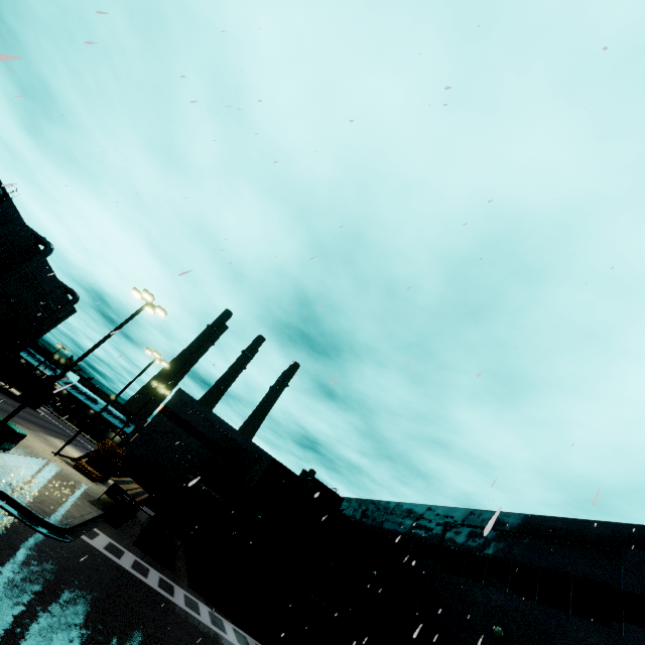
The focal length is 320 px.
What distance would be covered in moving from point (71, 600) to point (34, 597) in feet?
4.00

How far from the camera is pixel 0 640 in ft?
18.5

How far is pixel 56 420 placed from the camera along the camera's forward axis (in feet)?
206

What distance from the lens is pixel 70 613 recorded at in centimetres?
774

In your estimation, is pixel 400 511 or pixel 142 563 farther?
pixel 400 511

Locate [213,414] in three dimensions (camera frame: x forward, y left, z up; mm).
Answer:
(38844, 13170, -11107)

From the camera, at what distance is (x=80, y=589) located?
911 centimetres

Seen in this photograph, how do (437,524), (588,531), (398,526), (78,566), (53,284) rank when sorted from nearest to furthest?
(78,566) → (588,531) → (437,524) → (398,526) → (53,284)

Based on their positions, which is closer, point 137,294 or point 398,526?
point 137,294

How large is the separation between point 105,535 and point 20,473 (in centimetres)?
471

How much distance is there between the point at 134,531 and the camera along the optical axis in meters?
20.2

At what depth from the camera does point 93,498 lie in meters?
19.4

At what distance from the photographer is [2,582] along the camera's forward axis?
23.4 feet

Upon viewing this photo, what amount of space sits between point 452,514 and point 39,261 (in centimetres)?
5291

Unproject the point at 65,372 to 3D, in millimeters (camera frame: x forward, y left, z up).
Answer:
(16828, 13436, -2603)

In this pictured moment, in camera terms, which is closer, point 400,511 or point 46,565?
point 46,565

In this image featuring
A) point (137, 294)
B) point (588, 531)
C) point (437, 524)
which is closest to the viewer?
point (588, 531)

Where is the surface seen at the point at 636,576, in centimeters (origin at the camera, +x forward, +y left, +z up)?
(1188, -1156, -937)

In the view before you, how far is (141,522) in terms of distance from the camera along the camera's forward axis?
80.3 ft

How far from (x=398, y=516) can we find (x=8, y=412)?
36937 millimetres

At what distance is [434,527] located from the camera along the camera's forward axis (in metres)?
21.5

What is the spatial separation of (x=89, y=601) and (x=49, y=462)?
16351mm

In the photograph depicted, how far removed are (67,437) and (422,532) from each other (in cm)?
4873
